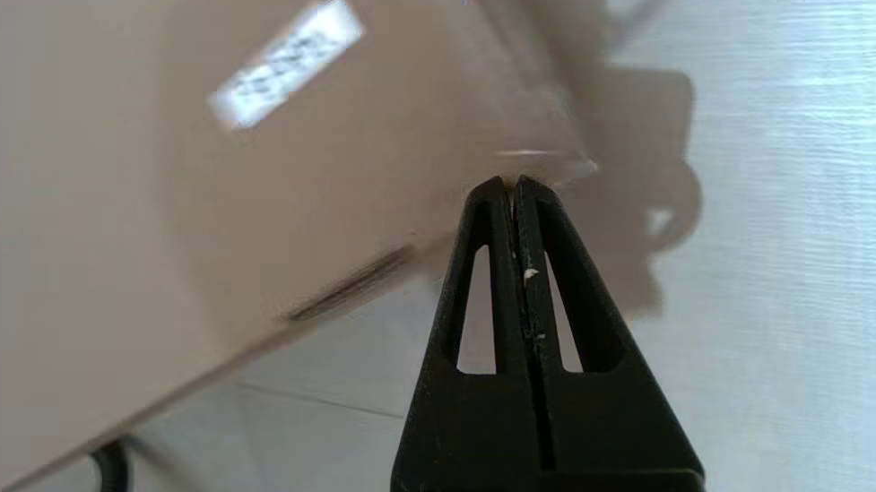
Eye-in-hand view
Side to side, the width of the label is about 21mm.
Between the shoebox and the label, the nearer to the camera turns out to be the label.
